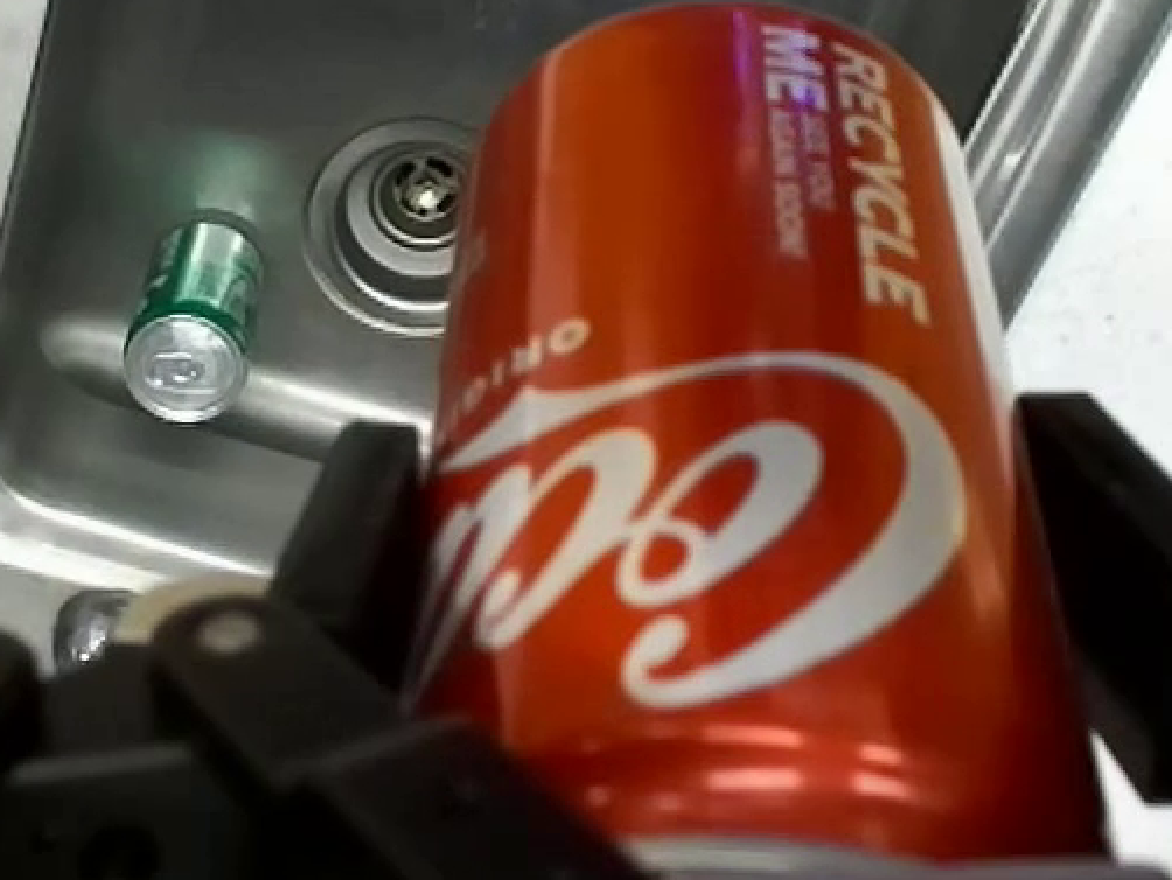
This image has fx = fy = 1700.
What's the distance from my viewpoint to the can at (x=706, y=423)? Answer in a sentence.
The range from the camera to the can at (x=706, y=423) is 13.8 cm.
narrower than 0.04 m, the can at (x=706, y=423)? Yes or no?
No
